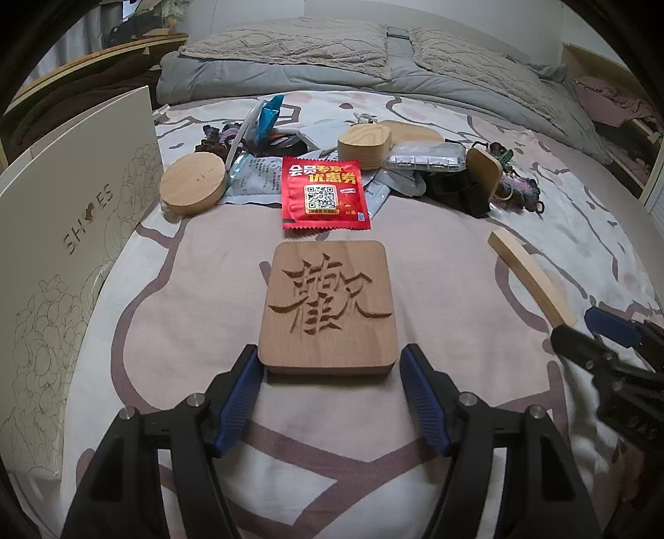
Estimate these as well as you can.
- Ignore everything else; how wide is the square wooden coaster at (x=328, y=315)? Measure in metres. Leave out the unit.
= 0.062
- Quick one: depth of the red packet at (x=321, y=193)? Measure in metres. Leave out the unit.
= 0.177
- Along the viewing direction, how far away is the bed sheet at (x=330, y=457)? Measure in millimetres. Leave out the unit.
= 88
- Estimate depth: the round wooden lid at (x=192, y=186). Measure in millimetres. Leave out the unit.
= 191
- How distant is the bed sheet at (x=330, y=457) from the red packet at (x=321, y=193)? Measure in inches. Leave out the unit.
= 6.4
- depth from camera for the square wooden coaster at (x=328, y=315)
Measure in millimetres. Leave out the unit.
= 117
